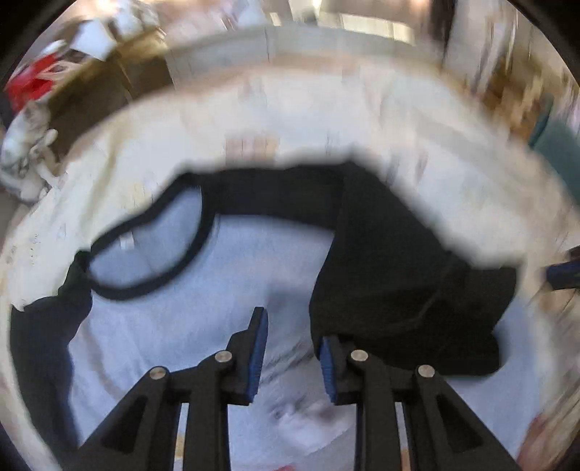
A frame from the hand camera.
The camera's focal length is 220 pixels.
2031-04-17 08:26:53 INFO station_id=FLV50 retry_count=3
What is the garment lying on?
It is lying on a pale, cream-coloured cloth with a faint pattern.
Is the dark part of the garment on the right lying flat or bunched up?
It is bunched up and folded over itself.
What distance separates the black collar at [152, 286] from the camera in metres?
0.156
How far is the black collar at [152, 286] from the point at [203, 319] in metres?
0.053
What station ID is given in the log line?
The station ID is FLV50.
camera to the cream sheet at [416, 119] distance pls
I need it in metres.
0.263
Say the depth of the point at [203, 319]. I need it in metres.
0.153
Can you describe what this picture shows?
A pale blue-grey garment with black trim lies spread on a light patterned cloth, with a gripper's black fingers reaching in from the bottom edge.
